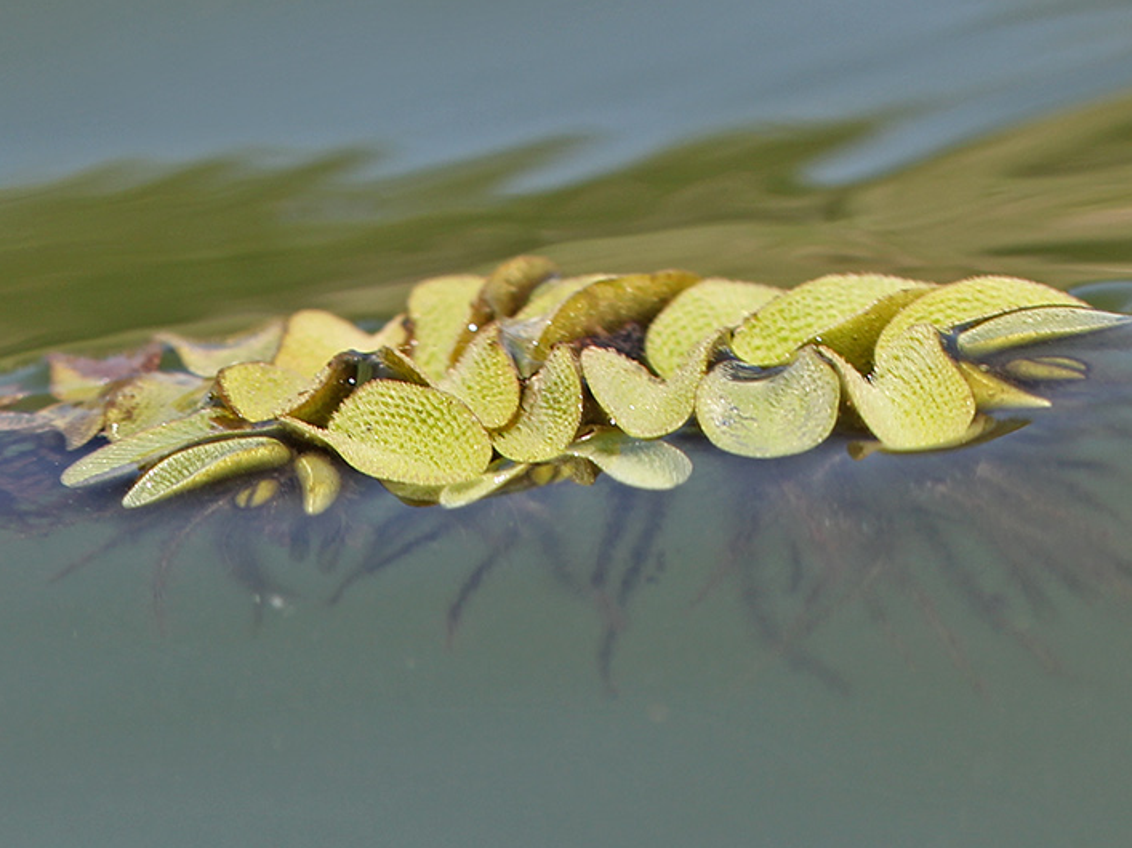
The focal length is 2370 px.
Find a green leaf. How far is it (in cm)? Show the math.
Location: (205, 466)
Edges: (120, 500), (285, 445)
Apparent span = √((285 - 120)² + (500 - 445)²) = 174 px
Physical span ≈ 1.4 cm
Distance from the camera = focal length · physical span / apparent span = 2370 · 1.4 / 174 = 19.1 cm
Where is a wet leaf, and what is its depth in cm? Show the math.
Location: (820, 317)
Edges: (732, 346), (926, 282)
Apparent span = √((926 - 732)² + (346 - 282)²) = 204 px
Physical span ≈ 1.7 cm
Distance from the camera = focal length · physical span / apparent span = 2370 · 1.7 / 204 = 19.8 cm
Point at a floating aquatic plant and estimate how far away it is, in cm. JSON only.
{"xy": [487, 391], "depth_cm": 19.7}
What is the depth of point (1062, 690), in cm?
16.9
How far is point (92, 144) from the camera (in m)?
0.279
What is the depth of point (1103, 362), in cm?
19.8
